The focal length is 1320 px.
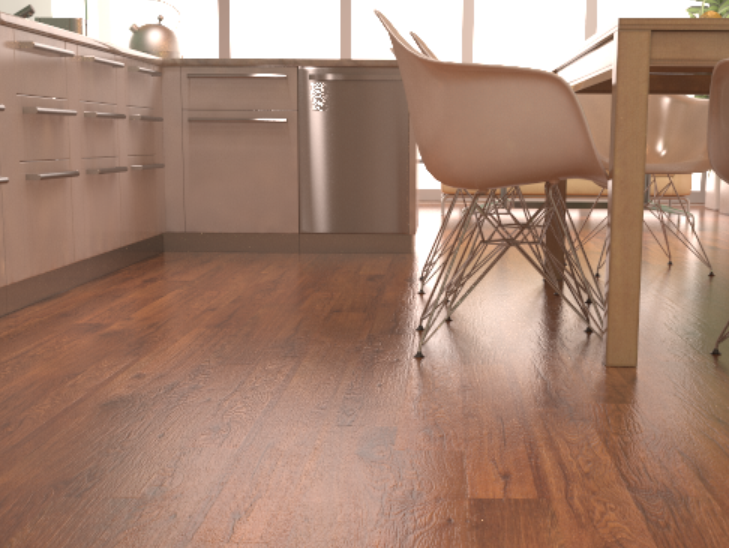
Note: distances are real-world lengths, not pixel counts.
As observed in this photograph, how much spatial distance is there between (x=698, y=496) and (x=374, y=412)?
806mm

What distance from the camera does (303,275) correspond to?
532 centimetres

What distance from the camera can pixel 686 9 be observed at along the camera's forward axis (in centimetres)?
1088

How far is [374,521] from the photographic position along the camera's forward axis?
1864 millimetres

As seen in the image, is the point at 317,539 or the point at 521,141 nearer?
the point at 317,539

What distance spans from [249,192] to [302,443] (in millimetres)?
4084

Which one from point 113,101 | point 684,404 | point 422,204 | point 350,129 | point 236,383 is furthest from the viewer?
point 422,204

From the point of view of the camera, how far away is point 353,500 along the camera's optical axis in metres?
1.98

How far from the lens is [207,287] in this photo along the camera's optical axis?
4872 mm

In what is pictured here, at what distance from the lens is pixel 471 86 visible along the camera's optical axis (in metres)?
3.23

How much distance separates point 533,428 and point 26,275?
228 centimetres

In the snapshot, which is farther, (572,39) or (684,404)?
(572,39)

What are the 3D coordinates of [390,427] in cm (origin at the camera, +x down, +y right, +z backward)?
(29, 5, -249)

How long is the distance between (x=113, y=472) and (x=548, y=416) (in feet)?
2.92

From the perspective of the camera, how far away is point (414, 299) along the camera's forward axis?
14.9 feet

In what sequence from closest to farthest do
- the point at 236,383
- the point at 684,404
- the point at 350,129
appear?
the point at 684,404 → the point at 236,383 → the point at 350,129

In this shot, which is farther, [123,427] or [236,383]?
[236,383]

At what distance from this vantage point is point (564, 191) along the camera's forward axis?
16.8ft

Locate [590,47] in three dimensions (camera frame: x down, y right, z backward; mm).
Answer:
(-616, 619, -3687)

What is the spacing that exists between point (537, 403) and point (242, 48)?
9.03m

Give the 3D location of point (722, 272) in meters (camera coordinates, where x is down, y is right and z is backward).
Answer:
(-0.01, 1.49, -5.50)

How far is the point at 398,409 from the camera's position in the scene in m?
2.67

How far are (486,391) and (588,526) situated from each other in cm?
103
